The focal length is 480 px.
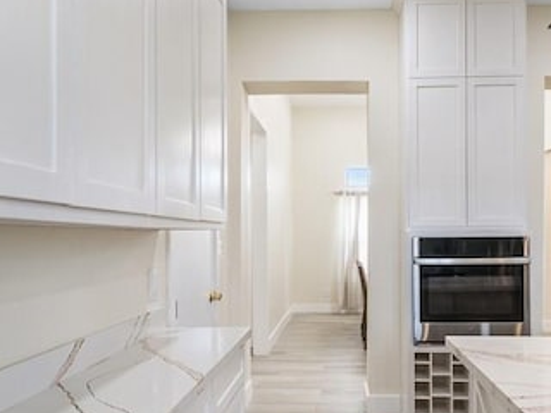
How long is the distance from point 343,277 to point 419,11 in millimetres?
4630

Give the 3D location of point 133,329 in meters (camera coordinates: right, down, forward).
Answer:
(-0.53, 0.47, 1.88)

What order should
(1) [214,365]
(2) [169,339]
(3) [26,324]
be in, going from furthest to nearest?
(2) [169,339], (1) [214,365], (3) [26,324]

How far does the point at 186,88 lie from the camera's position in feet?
5.80

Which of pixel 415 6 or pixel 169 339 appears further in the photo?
pixel 415 6

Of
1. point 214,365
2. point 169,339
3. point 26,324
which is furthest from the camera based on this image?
point 169,339

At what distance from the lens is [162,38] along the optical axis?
1553 millimetres

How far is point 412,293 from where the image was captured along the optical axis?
9.95ft

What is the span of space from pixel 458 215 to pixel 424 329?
778mm

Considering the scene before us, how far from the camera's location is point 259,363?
4.66 metres

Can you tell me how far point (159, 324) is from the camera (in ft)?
7.01

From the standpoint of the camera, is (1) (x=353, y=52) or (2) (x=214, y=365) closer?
(2) (x=214, y=365)

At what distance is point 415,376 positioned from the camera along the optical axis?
3.05 meters

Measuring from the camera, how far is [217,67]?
2.15 m

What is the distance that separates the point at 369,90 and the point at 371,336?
180 cm

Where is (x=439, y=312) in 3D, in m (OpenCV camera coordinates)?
(1.07, 0.69, 2.98)

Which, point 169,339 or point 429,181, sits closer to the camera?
point 169,339

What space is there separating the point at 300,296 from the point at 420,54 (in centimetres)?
485

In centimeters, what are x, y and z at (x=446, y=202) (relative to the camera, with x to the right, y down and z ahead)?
(114, -3, 306)

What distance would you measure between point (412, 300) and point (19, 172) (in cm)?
262

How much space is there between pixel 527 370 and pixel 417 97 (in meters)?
2.21

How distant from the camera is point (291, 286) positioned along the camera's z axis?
7253 millimetres

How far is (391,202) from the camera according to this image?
3.38 metres
